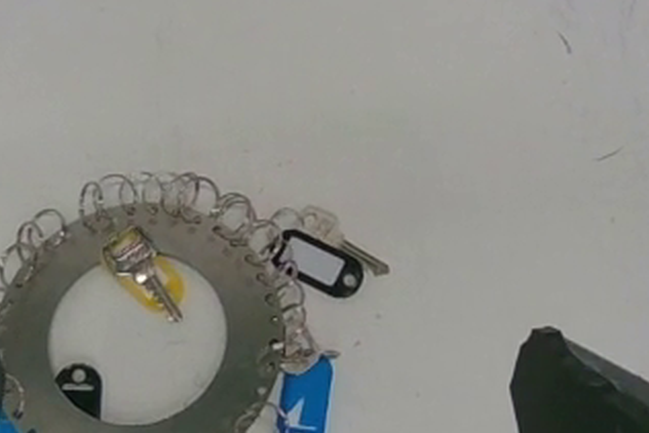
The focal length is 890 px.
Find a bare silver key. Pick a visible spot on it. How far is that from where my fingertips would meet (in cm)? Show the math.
Where the fingertips would meet: at (254, 353), depth ≈ 14.9 cm
Bare silver key: at (130, 255), depth ≈ 43.8 cm
Ahead = object depth − fingertip depth = 43.8 − 14.9 = 28.9 cm
Right of the fingertips ≈ -6.4 cm
Down from the fingertips ≈ -1.4 cm
Straight-line distance = √(ahead² + right² + down²) = √(28.9² + (-6.4)² + (-1.4)²) = 29.6 cm
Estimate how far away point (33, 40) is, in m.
0.50
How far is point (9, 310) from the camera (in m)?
0.43
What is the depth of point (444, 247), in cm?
43.4
